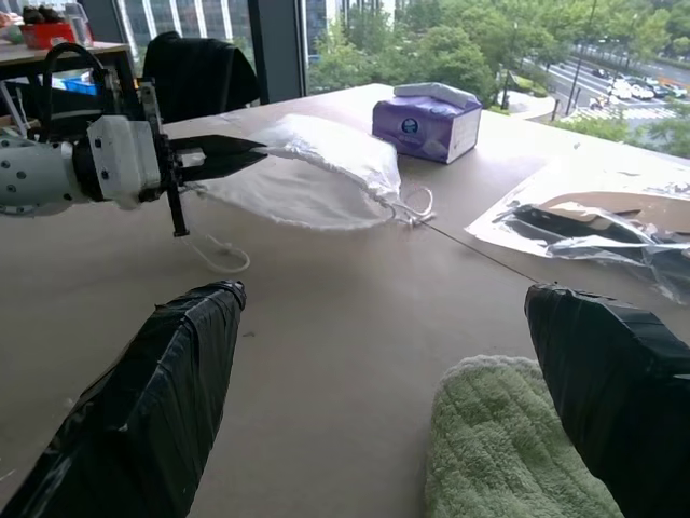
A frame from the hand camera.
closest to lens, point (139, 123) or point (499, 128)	point (139, 123)
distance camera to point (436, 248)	34.9 cm
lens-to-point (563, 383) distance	8.3 cm
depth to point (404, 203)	41.8 cm
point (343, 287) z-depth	31.1 cm
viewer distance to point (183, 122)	73.1 cm
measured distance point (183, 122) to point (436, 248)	56.1 cm
